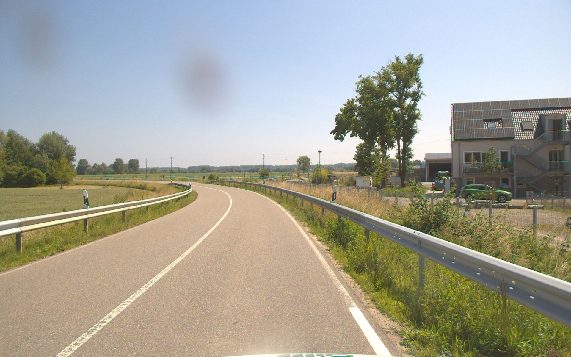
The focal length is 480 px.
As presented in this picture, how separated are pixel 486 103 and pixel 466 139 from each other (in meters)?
6.93

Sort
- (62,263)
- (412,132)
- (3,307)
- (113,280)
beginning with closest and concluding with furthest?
(3,307), (113,280), (62,263), (412,132)

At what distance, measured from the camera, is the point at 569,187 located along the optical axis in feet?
158

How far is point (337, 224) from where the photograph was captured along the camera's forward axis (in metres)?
13.1

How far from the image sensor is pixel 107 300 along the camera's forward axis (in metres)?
6.34

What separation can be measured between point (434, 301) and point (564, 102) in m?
57.6

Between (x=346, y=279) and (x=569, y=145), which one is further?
(x=569, y=145)

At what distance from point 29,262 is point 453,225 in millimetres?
10426

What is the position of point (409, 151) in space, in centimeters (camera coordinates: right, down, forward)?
(1653, -314, 6645)

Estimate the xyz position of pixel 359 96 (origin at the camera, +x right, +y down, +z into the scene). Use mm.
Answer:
(10576, -11381, 72822)

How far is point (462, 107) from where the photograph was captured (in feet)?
190

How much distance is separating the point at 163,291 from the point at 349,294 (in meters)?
2.65

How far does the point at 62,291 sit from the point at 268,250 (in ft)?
15.6

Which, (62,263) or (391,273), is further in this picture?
(62,263)

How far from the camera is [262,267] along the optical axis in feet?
28.3

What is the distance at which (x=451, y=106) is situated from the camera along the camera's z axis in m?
58.7

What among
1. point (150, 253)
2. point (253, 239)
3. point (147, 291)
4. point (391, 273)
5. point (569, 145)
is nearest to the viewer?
point (147, 291)

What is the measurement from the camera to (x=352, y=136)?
7797 cm

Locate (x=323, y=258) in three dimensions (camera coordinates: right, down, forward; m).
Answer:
(0.66, 1.56, 9.45)

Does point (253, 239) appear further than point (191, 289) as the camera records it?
Yes

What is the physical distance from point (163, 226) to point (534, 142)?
152 feet

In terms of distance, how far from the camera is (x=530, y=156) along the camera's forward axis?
5170 cm

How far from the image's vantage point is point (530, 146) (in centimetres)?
5168
